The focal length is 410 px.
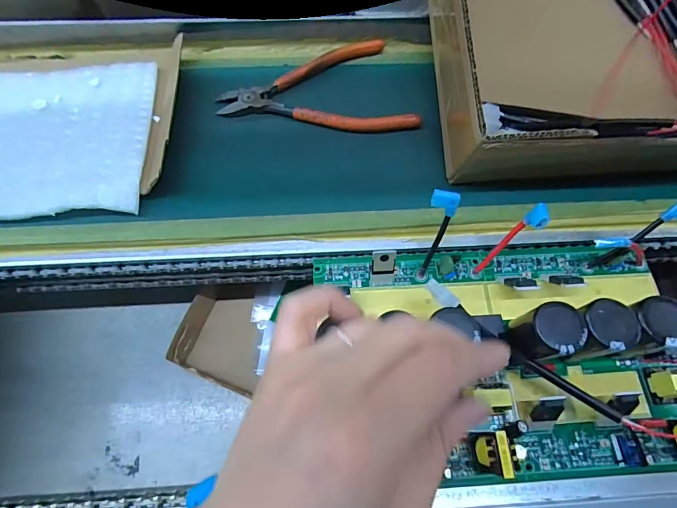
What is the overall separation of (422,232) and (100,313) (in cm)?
30.8

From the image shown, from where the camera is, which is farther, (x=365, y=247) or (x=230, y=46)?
(x=230, y=46)

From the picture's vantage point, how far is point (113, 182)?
27.8 cm

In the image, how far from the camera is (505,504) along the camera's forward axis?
0.229m

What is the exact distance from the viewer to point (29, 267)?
0.945 ft

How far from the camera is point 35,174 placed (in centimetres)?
27.8

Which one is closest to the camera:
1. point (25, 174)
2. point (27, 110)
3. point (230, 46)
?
point (25, 174)

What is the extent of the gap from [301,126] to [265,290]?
0.150 m

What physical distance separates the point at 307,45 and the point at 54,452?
0.408 m

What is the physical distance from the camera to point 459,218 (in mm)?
295

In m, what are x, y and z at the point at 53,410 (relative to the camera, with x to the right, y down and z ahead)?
(-0.246, 0.135, 0.350)

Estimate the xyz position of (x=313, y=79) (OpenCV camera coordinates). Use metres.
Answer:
(-0.022, -0.149, 0.344)

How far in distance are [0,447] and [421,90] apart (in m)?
0.462

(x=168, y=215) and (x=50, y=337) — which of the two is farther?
(x=50, y=337)

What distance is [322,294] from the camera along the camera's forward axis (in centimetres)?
17.1

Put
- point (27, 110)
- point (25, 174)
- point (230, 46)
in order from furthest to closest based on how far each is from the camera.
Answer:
point (230, 46), point (27, 110), point (25, 174)

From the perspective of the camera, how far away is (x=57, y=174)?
278mm

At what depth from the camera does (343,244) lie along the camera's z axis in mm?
290

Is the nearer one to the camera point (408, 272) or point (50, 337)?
point (408, 272)

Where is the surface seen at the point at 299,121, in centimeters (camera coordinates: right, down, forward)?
(-3.1, -10.7, 32.8)

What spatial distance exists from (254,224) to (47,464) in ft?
0.879

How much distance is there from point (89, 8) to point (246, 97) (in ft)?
0.769

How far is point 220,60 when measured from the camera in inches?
13.86
